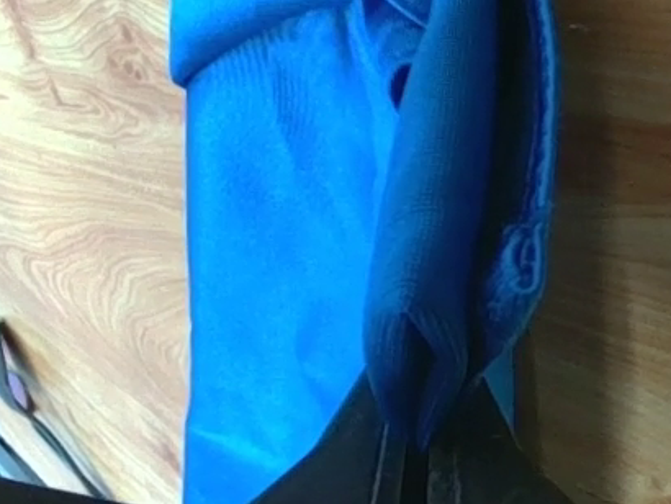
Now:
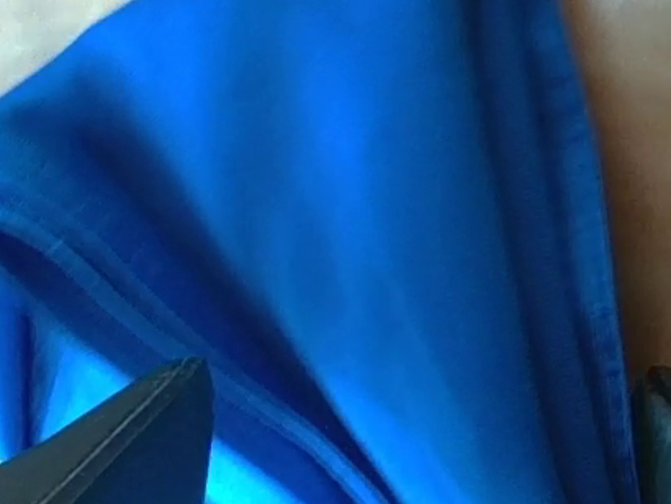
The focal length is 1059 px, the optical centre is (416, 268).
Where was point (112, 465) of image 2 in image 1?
on the gripper
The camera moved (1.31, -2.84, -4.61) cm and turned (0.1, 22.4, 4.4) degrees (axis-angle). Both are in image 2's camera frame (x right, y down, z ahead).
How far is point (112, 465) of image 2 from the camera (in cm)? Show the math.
Same point in image 1: it moves with the camera, so can't triangulate
Estimated depth ~ 10.7 cm
